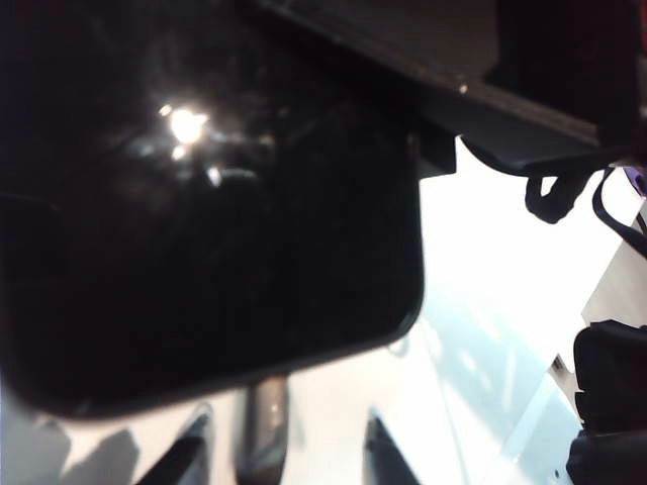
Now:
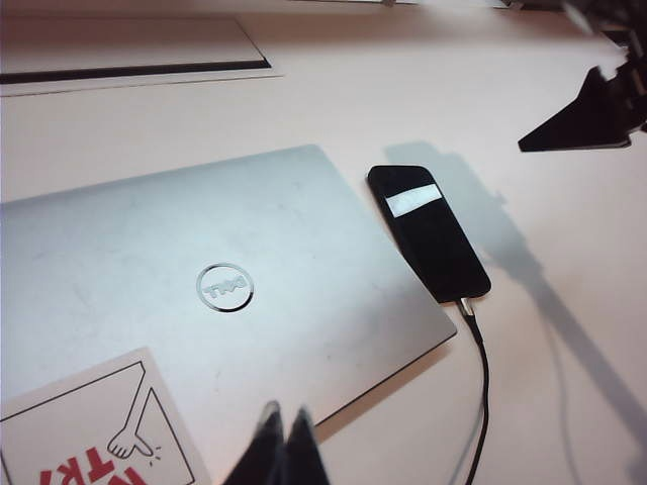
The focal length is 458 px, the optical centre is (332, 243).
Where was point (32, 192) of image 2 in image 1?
out of view
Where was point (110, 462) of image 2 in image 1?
out of view
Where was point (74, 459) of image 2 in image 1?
out of view
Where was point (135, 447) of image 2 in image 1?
out of view
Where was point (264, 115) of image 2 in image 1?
out of view
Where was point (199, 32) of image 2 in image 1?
out of view
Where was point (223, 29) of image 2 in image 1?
out of view
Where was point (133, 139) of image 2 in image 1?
out of view
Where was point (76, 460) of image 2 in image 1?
out of view
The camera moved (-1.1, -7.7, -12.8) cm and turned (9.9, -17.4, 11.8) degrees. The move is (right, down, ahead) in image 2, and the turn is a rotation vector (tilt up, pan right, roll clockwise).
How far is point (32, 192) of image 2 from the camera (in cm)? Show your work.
Same point in image 1: out of view, so can't triangulate
Estimated depth: about 34.1 cm
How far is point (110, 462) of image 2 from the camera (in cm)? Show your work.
Same point in image 1: out of view, so can't triangulate
Estimated depth: about 24.3 cm
